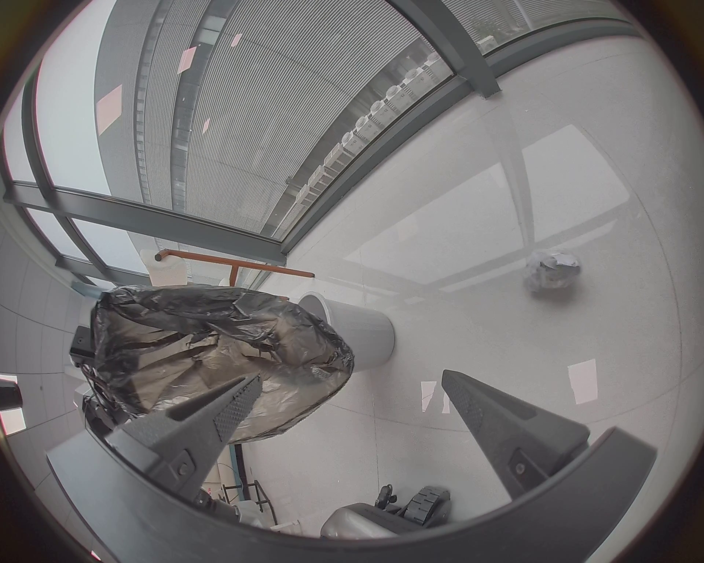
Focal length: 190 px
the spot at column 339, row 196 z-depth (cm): 85.2
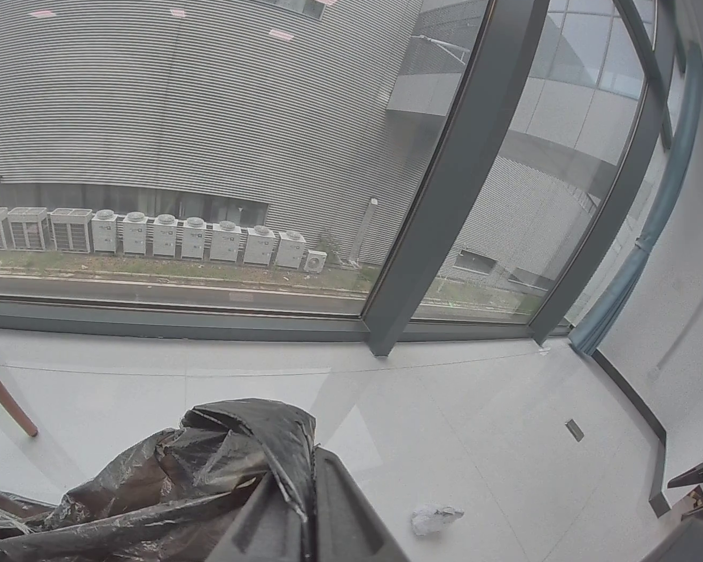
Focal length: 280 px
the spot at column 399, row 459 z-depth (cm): 66.3
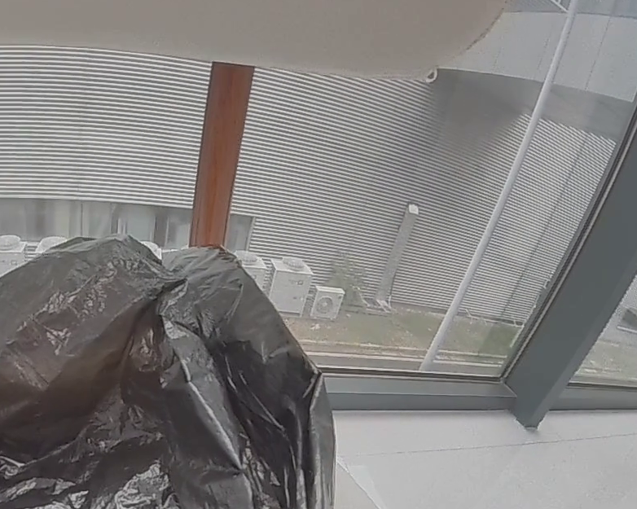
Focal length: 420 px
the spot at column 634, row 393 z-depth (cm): 156.5
